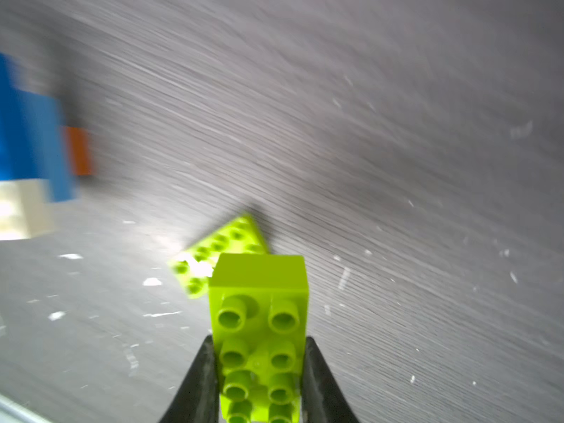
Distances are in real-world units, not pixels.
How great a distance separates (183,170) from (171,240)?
0.173ft

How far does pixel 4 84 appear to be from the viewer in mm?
122

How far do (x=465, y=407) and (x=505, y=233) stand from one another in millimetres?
129

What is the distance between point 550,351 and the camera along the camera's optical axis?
0.570ft

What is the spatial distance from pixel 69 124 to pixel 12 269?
0.464 ft

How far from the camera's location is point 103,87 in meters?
0.166

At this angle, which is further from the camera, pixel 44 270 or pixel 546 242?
pixel 44 270

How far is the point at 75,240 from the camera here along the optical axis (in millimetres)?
191

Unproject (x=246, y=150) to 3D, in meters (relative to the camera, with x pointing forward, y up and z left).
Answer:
(0.166, 0.040, 0.026)

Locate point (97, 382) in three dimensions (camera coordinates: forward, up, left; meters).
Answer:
(0.218, -0.153, 0.177)

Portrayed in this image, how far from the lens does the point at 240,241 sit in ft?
0.513

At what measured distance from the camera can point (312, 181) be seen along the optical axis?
16.6 centimetres

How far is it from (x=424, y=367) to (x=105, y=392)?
0.935 feet

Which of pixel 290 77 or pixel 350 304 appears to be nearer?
pixel 290 77

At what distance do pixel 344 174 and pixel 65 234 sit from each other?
23.1 centimetres

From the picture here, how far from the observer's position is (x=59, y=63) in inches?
6.53

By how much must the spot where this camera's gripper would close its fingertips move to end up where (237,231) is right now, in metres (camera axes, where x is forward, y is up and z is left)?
(0.062, 0.039, 0.031)

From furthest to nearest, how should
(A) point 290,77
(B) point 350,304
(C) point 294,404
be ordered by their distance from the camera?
(B) point 350,304 > (A) point 290,77 > (C) point 294,404

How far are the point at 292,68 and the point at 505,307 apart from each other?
0.687 feet

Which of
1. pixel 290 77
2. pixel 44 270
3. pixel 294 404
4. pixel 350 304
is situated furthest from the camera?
pixel 44 270

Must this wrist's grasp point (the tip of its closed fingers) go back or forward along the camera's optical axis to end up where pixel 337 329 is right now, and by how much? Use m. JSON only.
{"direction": "forward", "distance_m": 0.090}

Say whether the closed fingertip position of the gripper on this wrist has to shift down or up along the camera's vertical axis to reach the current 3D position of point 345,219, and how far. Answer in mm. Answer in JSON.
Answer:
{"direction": "up", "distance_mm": 46}

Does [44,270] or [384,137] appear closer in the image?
[384,137]

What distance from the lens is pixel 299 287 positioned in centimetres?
7.0

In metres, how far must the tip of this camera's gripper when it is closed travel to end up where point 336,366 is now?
0.123

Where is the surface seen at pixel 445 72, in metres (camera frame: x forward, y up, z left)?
(0.148, 0.078, -0.098)

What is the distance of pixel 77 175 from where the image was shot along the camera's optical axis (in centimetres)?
17.8
